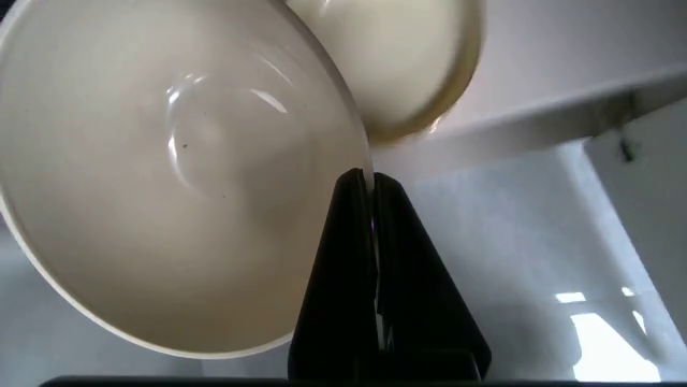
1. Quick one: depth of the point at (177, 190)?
Roughly 173 millimeters.
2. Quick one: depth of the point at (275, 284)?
Roughly 158 millimeters.
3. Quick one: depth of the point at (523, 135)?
Roughly 459 millimeters.
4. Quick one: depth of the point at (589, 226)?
Roughly 528 millimeters.
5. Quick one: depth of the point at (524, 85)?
Roughly 212 millimeters.
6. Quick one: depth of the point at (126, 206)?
Roughly 166 millimeters.
